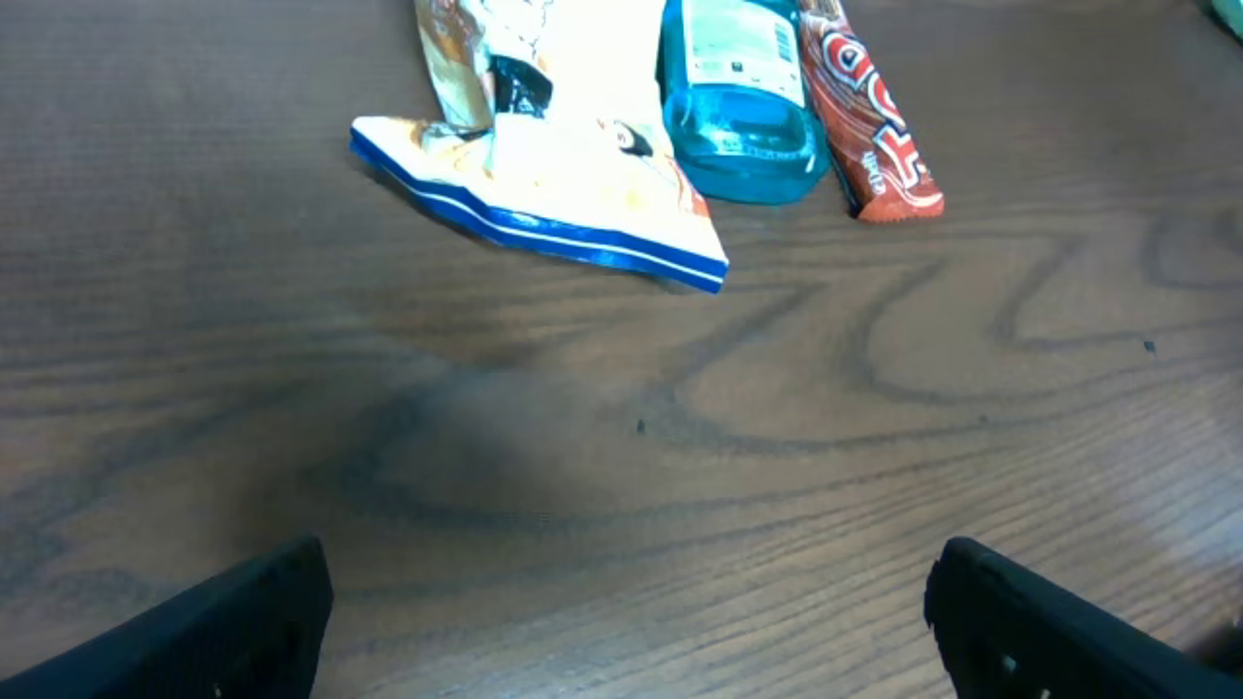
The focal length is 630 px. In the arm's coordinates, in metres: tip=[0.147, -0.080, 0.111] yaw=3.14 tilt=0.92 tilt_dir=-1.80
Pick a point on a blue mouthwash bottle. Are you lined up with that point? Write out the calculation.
Blue mouthwash bottle: at (744, 127)
Going straight down, the gripper lands at: (514, 609)
Gap right in the image: about 0.078 m
Gap up in the image: about 0.192 m
Image right, in the arm's axes = (cos(yaw), sin(yaw)) = (cos(3.14), sin(3.14)) = (-1.000, 0.002)
Image up, in the arm's axes = (-sin(yaw), cos(yaw)) = (-0.002, -1.000)
Move = gap right * image right + gap up * image up = 0.078 * (-1.000, 0.002) + 0.192 * (-0.002, -1.000) = (-0.078, -0.192) m
Goal = tip + move = (0.147, -0.080) + (-0.078, -0.192) = (0.069, -0.272) m
Length of the move = sqrt((-0.078)^2 + (-0.192)^2) = 0.207 m
Lined up (within 0.02 m)? 0.207 >= 0.02, so no
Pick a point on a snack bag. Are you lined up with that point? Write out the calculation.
Snack bag: at (540, 166)
Going straight down, the gripper lands at: (514, 609)
Gap right in the image: about -0.008 m (measured in the arm's xy plane; from this camera angle, the point appears right of the landing spot)
Gap up in the image: about 0.141 m
Image right, in the arm's axes = (cos(yaw), sin(yaw)) = (cos(3.14), sin(3.14)) = (-1.000, 0.002)
Image up, in the arm's axes = (-sin(yaw), cos(yaw)) = (-0.002, -1.000)
Move = gap right * image right + gap up * image up = -0.008 * (-1.000, 0.002) + 0.141 * (-0.002, -1.000) = (0.008, -0.141) m
Goal = tip + move = (0.147, -0.080) + (0.008, -0.141) = (0.155, -0.221) m
Length of the move = sqrt(0.008^2 + (-0.141)^2) = 0.141 m
Lined up (within 0.02 m)? 0.141 >= 0.02, so no
